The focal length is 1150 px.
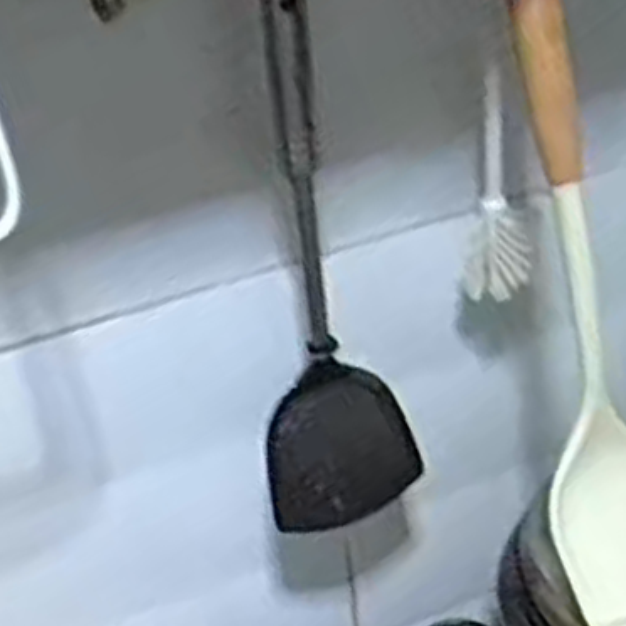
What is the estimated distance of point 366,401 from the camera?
25.57 inches

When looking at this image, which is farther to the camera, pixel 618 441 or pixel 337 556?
pixel 337 556

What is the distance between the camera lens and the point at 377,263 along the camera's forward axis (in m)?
0.741

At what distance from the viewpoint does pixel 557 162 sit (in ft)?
1.936

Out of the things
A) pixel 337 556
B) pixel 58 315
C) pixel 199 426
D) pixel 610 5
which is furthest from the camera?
pixel 610 5

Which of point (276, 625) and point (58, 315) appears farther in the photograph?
point (276, 625)

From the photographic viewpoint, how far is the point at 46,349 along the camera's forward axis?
1.987ft

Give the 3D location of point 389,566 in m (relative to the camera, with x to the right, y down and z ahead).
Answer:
(0.053, 0.177, 0.789)

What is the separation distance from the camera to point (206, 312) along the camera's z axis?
0.635m

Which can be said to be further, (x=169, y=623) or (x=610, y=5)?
(x=610, y=5)

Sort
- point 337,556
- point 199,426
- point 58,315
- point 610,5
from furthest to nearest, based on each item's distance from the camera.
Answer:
point 610,5
point 337,556
point 199,426
point 58,315

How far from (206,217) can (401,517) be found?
282mm

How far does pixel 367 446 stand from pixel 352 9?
0.245m

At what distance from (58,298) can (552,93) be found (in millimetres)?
266

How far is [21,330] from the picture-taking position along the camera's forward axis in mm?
595

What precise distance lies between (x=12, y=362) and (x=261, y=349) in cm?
14.4

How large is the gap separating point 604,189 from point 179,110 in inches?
22.28

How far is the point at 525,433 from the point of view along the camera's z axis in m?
0.758

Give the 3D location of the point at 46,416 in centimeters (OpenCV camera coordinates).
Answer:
(-14.4, 5.6, 62.2)

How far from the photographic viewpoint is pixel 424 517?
783mm

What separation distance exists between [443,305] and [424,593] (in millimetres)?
212

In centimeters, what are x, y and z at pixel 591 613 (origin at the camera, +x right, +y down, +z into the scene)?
(14.7, 15.8, 59.2)

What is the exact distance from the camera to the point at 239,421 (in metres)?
0.690
